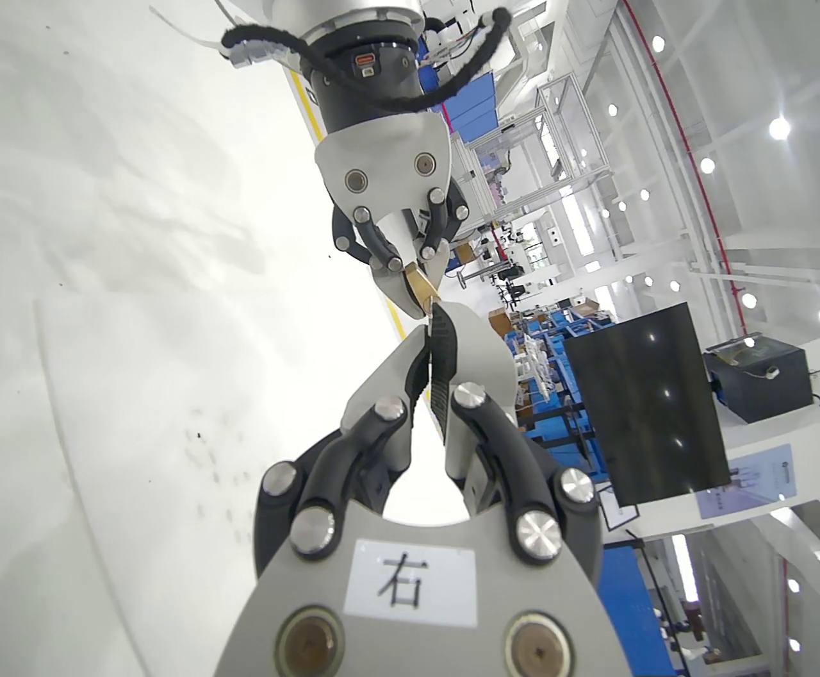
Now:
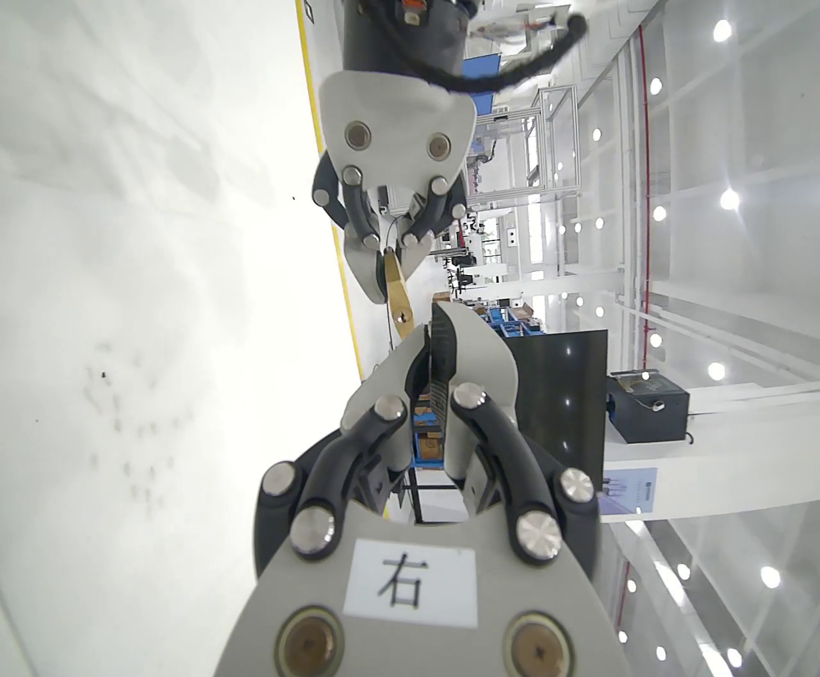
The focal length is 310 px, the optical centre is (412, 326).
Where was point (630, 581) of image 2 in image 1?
[791, 580]
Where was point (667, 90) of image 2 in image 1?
[671, 44]
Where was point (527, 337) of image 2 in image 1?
[599, 332]
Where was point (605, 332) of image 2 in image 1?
[684, 305]
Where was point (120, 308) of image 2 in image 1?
[203, 377]
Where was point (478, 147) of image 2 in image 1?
[494, 161]
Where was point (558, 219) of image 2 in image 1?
[599, 204]
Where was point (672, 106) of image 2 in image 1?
[682, 56]
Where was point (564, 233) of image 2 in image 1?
[609, 216]
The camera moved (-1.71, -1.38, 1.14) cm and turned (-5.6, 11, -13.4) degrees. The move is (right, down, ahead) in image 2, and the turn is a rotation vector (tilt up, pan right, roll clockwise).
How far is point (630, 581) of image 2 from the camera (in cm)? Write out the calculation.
In image 1: (791, 580)
Lens distortion: too large to triangulate
Depth by eye ~ 486.4 cm
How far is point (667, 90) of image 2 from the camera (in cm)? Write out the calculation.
In image 1: (671, 44)
Lens distortion: too large to triangulate
Depth by eye ~ 394.3 cm
